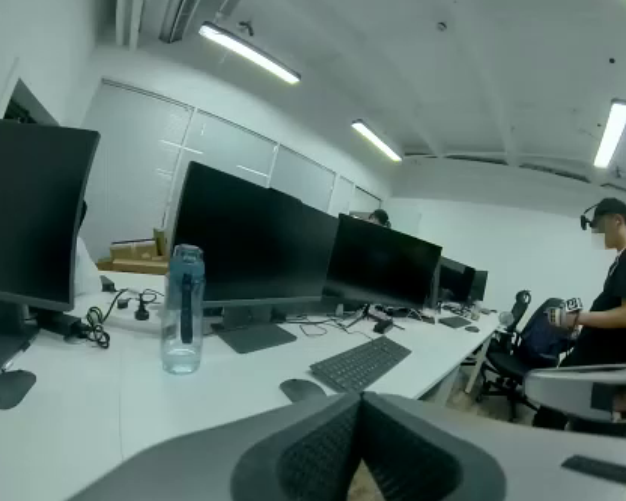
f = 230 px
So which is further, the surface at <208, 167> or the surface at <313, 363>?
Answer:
the surface at <313, 363>
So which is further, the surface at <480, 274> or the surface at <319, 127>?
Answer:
the surface at <319, 127>
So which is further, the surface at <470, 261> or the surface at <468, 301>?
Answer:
the surface at <470, 261>
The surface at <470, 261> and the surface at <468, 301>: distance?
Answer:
2.11 meters
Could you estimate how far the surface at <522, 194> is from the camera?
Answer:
3.02 meters
